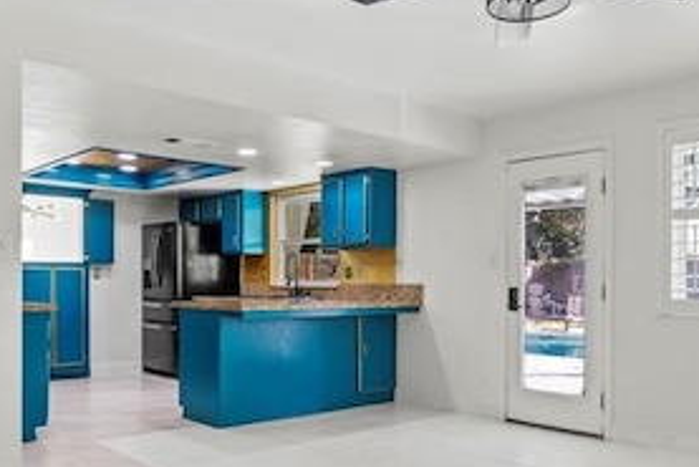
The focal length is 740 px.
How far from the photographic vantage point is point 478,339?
6.14m

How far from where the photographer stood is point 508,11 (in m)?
2.77

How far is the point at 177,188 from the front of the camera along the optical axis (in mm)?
8469

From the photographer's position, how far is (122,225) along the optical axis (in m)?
9.26

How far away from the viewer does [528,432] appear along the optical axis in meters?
5.42

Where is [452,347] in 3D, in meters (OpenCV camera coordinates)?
(0.92, 1.00, 6.38)

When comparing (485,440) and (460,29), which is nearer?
(460,29)

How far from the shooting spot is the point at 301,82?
192 inches

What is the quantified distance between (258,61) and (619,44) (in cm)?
212

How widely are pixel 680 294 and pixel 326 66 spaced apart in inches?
109

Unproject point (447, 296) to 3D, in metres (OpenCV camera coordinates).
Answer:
(0.88, 0.57, 6.47)

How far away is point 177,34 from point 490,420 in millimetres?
3783

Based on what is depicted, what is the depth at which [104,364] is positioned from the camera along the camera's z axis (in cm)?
892

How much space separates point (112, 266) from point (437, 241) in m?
4.51

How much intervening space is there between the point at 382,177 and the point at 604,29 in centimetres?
319

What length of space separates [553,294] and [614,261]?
58 cm

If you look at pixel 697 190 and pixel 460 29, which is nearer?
pixel 460 29

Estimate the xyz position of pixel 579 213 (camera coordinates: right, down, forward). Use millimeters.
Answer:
(1734, -143, 5505)

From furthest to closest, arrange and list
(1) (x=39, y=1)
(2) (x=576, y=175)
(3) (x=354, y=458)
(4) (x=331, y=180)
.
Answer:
(4) (x=331, y=180)
(2) (x=576, y=175)
(3) (x=354, y=458)
(1) (x=39, y=1)

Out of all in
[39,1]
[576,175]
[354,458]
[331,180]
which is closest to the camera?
[39,1]

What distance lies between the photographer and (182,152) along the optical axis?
245 inches

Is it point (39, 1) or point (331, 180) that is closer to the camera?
point (39, 1)

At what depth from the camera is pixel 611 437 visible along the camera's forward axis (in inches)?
202
